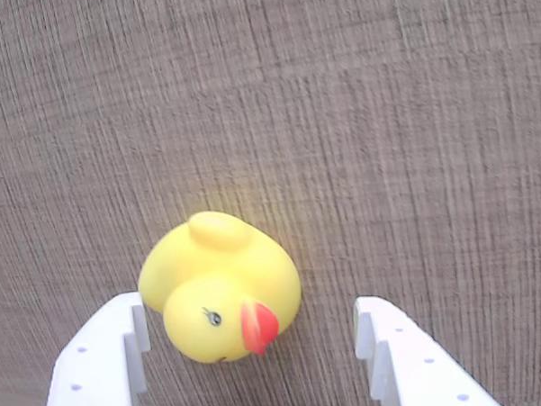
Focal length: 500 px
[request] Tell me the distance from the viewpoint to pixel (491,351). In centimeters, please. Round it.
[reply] 11 cm
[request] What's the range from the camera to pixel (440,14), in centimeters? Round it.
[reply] 9 cm
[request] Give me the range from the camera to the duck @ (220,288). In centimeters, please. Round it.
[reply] 10 cm
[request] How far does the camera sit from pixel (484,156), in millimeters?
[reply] 94 mm
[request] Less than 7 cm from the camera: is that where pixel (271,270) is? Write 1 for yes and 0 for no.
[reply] 0
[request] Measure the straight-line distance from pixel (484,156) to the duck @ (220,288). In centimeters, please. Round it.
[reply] 6 cm
